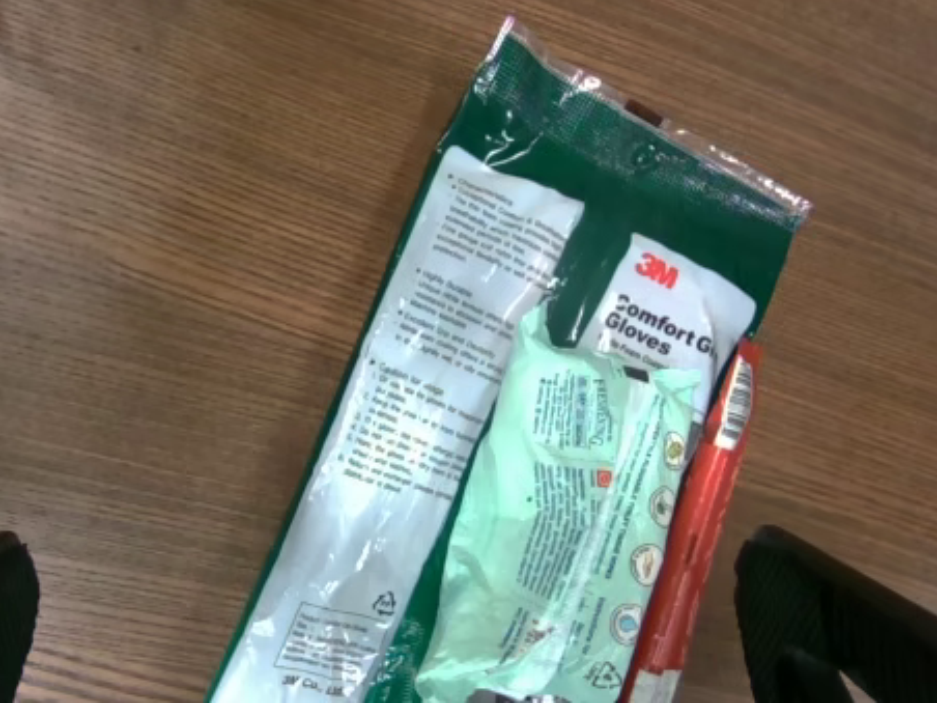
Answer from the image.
How much reach is still needed along the approach axis to get level with the slim red packet at pixel column 710, row 482?
The along-axis distance from the fingertips to the slim red packet at pixel column 710, row 482 works out to 11.8 centimeters.
What is the separation between the fingertips and the pale green wipes packet at pixel column 558, row 538?
The separation between the fingertips and the pale green wipes packet at pixel column 558, row 538 measures 12.0 centimeters.
Camera view: the slim red packet at pixel column 710, row 482 left or right of the gripper?
In this image, the slim red packet at pixel column 710, row 482 sits on the gripper's right.
